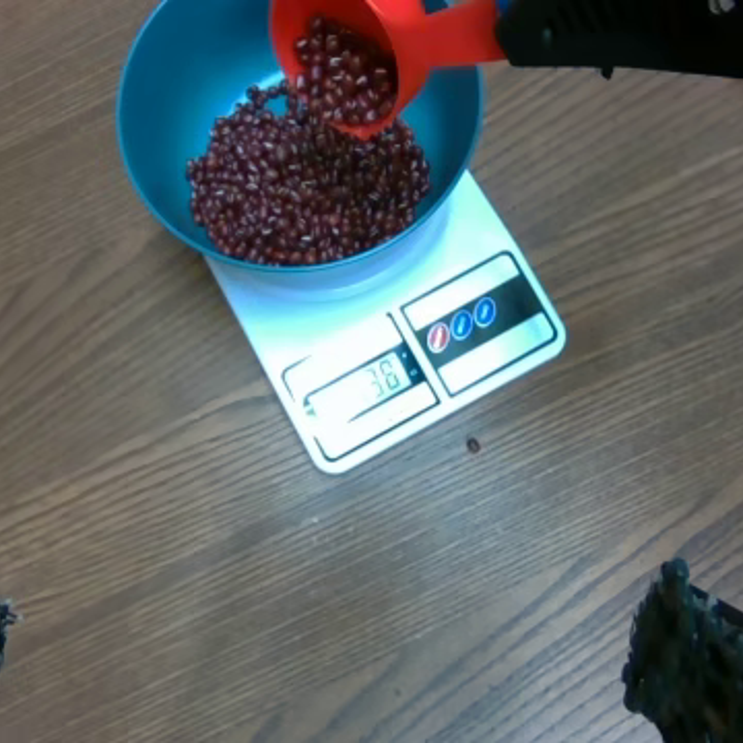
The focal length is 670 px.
(1) gripper pushed 10 centimetres where it points... still short of the display at (368, 378)? Return a boolean.
Solution: true
(2) Please say distance from gripper finger tip until the white rectangular scale at (492, 310). (Unit: cm) Just the number.
Solution: 28.9
(3) Is the gripper pointing at the display at (368, 378) tightly enough, meaning within 4 centimetres? Return a boolean.
Solution: false
